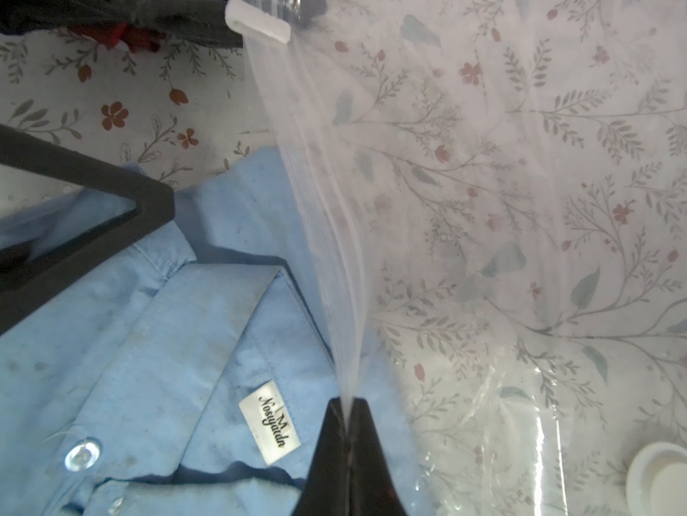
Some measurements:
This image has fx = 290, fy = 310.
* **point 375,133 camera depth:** 194 millimeters
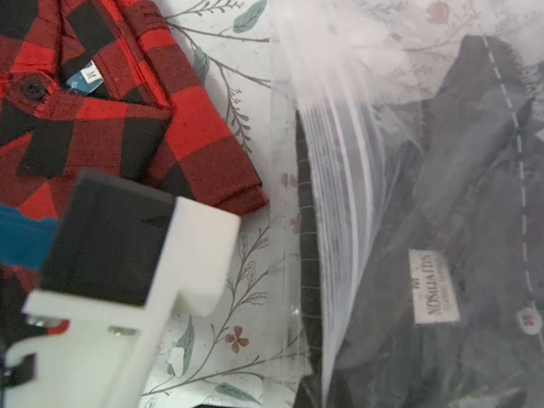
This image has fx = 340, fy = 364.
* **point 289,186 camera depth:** 220 millimeters
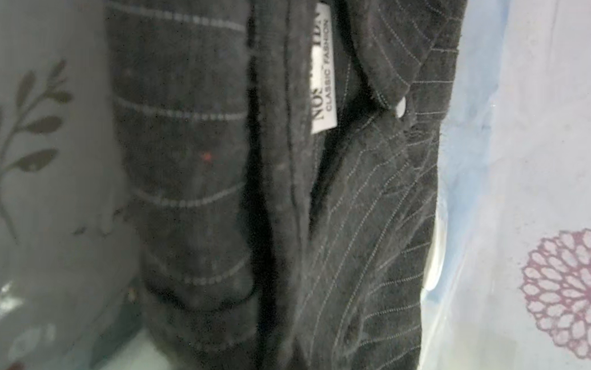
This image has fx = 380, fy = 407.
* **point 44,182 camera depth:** 65 millimeters
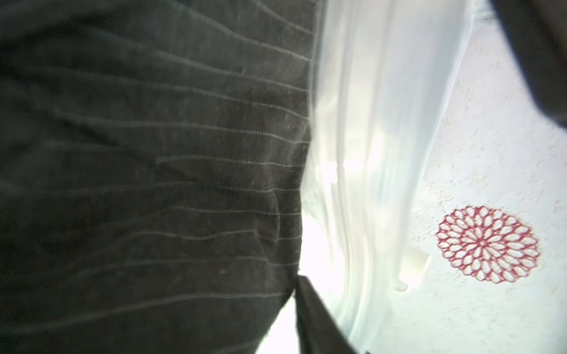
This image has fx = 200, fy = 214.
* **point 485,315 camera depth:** 484 millimeters
